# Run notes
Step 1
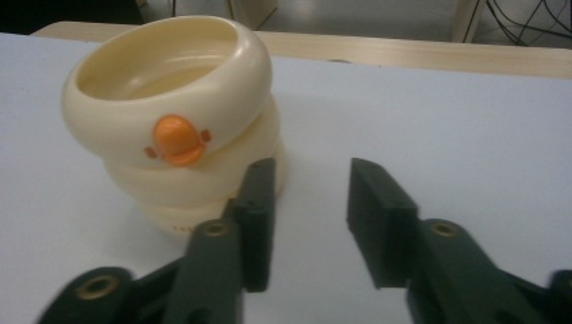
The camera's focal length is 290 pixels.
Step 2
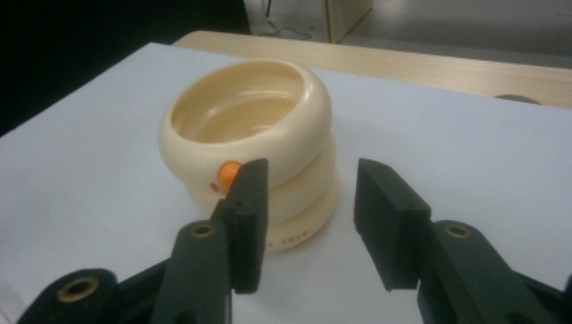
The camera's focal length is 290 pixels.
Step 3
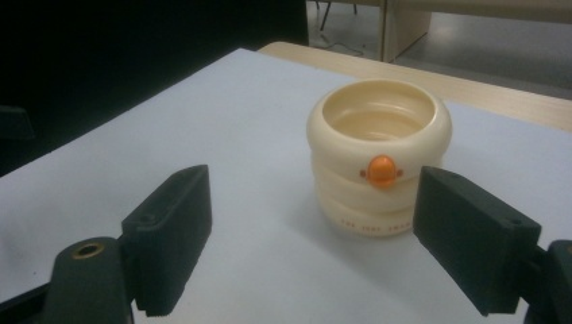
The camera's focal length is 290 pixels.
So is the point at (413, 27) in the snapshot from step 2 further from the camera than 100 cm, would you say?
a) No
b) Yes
b
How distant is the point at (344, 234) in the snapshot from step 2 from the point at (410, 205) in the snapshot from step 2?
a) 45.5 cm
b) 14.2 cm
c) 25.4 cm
b
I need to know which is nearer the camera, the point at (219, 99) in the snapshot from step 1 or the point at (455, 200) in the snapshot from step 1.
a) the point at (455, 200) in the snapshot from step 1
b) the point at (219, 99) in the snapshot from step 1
b
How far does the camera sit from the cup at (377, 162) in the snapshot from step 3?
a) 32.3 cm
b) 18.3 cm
b
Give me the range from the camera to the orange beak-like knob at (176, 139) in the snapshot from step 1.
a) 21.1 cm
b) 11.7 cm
b
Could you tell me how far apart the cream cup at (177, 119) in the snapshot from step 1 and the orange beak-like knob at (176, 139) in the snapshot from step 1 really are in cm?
0.8 cm
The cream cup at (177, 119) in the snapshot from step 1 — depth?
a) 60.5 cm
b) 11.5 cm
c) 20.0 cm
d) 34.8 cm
b
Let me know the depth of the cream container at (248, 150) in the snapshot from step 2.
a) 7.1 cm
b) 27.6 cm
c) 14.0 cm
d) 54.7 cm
c
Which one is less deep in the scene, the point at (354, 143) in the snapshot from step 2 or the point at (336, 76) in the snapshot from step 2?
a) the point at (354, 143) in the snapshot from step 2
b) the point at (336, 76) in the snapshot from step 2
a
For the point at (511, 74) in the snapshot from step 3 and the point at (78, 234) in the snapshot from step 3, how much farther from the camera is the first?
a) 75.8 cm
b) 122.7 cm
b
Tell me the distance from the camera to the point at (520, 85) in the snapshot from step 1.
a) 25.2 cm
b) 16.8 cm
a
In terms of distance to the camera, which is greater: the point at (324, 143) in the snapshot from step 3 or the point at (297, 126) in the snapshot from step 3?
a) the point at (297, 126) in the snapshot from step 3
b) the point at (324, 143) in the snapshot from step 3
a
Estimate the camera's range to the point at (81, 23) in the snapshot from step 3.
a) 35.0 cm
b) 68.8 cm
b
